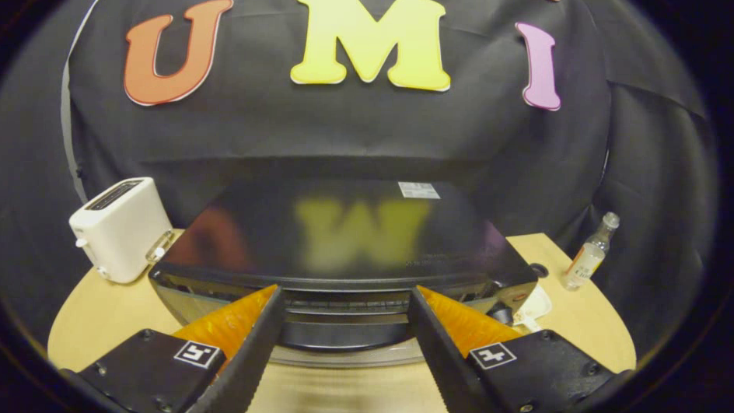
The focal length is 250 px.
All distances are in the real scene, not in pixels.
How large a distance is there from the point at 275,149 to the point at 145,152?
0.34m

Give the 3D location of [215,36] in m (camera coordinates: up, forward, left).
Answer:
(0.414, 0.332, 0.317)

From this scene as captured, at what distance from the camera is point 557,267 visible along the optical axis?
1.376 feet

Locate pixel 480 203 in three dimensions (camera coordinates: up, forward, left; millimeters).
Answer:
(7, 622, -305)

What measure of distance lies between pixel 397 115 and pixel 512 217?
1.590ft

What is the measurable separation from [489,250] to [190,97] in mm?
604

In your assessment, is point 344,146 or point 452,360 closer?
point 452,360

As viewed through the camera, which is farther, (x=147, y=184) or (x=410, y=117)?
(x=410, y=117)

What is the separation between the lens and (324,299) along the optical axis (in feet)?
0.51

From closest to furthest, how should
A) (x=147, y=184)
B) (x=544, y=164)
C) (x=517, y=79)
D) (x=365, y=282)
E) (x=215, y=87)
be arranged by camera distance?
(x=365, y=282) < (x=147, y=184) < (x=215, y=87) < (x=517, y=79) < (x=544, y=164)

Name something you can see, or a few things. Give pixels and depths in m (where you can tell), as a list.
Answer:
- small clear bottle (589,253)
- black toaster oven (344,231): 0.220 m
- wooden table (352,411)
- white slot toaster (118,227)

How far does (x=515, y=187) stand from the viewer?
61.7 centimetres

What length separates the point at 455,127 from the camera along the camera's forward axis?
1.702 feet

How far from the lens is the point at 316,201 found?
0.27 meters

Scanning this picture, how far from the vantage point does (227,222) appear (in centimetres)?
21.5

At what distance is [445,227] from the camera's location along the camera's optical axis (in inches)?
9.32

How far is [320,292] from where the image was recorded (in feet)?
0.50

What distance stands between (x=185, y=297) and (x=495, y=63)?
73.1 cm
